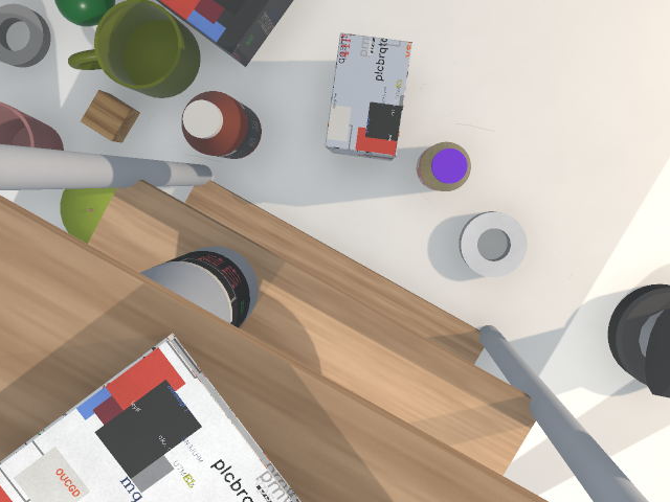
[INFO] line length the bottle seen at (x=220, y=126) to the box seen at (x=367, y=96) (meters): 0.12
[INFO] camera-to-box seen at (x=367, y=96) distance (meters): 0.66
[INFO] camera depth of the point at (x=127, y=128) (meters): 0.81
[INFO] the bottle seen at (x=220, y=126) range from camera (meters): 0.66
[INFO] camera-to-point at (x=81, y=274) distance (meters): 0.31
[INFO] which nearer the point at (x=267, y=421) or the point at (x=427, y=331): point at (x=267, y=421)
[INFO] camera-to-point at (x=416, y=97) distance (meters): 0.81
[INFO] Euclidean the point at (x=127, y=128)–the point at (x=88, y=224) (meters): 0.11
